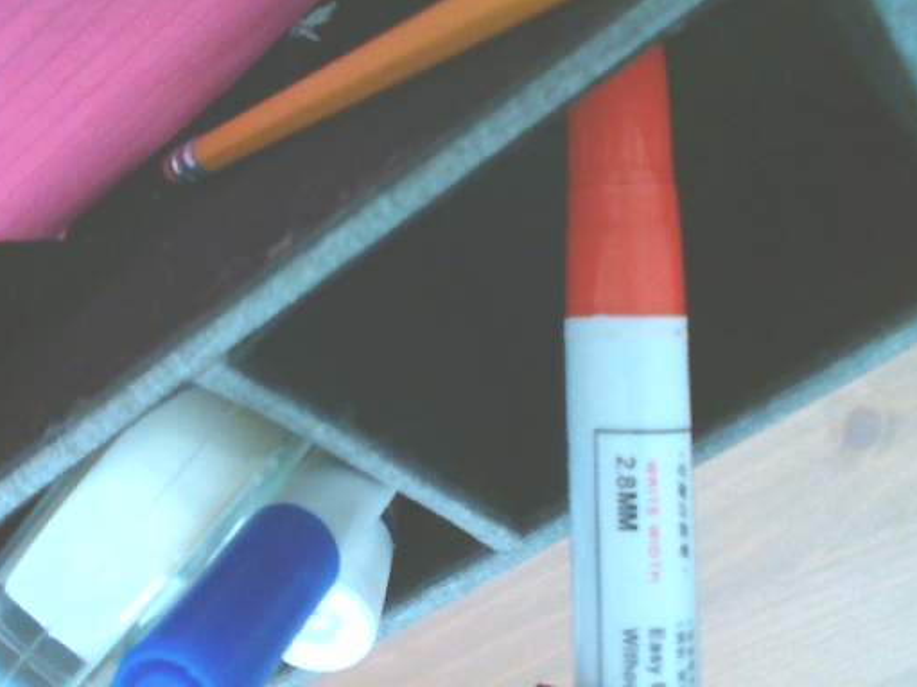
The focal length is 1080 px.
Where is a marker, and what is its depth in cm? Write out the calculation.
Location: (627, 359)
Opposite edges: (567, 370), (686, 366)
Apparent span = sqrt((686 - 567)^2 + (370 - 366)^2) = 119 px
Actual span: about 1.5 cm
Depth = focal length * actual span / apparent span = 1080 * 1.5 / 119 = 13.6 cm
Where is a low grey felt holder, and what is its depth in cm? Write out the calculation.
Location: (356, 284)
Opposite edges: (276, 148), (491, 576)
Apparent span = sqrt((491 - 276)^2 + (576 - 148)^2) = 479 px
Actual span: about 7.6 cm
Depth = focal length * actual span / apparent span = 1080 * 7.6 / 479 = 17.1 cm
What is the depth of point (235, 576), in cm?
12.8
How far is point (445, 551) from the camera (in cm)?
18.0
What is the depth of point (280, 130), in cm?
17.1
